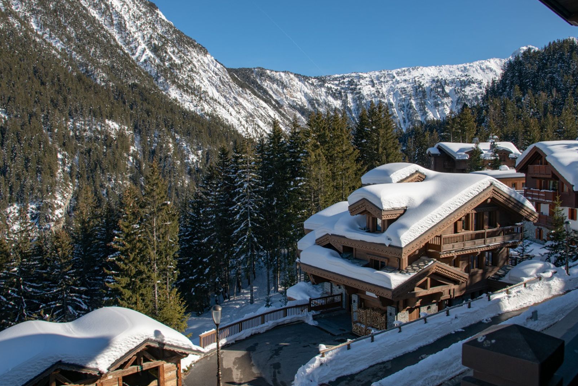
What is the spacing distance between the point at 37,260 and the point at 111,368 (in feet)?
103

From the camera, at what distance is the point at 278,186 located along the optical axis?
37.6 m

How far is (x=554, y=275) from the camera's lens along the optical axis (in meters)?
24.2

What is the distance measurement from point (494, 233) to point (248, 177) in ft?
67.1

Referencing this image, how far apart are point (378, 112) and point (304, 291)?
26.9 m

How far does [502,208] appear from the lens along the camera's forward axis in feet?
80.2

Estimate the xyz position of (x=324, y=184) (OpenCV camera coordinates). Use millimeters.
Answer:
(3236, -774, 36272)

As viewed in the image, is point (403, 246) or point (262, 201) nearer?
point (403, 246)

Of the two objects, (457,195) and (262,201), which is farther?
(262,201)

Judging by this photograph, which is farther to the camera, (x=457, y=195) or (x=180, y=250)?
(x=180, y=250)

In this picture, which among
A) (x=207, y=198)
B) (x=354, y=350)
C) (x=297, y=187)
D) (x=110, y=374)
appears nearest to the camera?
(x=110, y=374)

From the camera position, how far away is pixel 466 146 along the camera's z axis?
58.1 m

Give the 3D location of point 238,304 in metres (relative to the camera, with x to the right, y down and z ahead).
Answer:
(-4.96, 10.83, 38.60)

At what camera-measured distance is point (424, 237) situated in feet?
67.8

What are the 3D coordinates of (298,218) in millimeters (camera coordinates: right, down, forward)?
(798, 2318, 35471)

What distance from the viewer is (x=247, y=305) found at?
3748 cm

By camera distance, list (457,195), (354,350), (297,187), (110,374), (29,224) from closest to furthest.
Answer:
1. (110,374)
2. (354,350)
3. (457,195)
4. (297,187)
5. (29,224)

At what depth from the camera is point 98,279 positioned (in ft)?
138

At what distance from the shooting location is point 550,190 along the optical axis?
3729 centimetres

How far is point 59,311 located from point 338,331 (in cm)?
2950

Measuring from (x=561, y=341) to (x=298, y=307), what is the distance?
77.3 ft

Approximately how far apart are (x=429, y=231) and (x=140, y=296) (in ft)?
69.2

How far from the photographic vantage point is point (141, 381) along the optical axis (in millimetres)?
14764
